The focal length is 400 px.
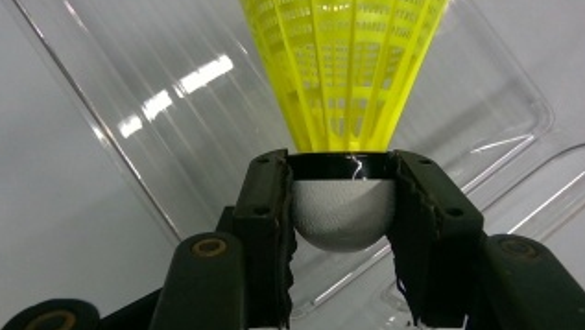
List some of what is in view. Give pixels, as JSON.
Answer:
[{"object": "yellow latticed skirt", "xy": [346, 45]}]

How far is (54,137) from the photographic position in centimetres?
16.7

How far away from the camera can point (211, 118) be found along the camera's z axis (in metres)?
0.17

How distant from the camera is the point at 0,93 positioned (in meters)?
0.17

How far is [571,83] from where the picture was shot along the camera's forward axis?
0.19 m

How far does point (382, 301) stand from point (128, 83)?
142mm

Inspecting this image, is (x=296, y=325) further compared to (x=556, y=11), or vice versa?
(x=556, y=11)

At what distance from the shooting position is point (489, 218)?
0.578ft

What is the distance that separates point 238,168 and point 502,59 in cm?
13.3

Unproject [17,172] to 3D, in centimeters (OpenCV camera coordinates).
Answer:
(-11.1, 0.3, 16.4)

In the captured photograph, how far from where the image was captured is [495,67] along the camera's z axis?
0.18 meters

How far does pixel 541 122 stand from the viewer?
0.18 m

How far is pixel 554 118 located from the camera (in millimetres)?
185

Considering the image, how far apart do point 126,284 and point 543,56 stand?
0.21 m

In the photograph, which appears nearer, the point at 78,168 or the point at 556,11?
the point at 78,168

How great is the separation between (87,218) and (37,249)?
22 mm

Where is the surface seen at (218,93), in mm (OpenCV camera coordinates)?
(-32, -31, 173)
